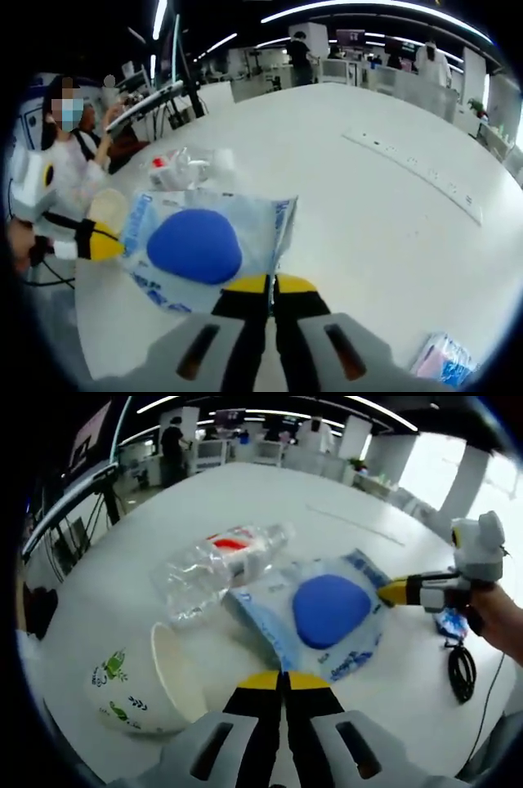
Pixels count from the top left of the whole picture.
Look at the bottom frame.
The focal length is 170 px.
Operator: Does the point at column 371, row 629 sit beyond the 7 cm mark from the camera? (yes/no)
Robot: yes
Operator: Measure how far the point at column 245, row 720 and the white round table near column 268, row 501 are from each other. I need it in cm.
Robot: 41.3 cm
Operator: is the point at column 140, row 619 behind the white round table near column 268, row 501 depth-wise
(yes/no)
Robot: no
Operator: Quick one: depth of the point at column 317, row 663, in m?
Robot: 0.144 m
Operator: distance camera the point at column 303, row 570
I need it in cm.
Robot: 20.4 cm
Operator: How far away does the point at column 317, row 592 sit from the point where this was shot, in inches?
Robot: 7.2 in
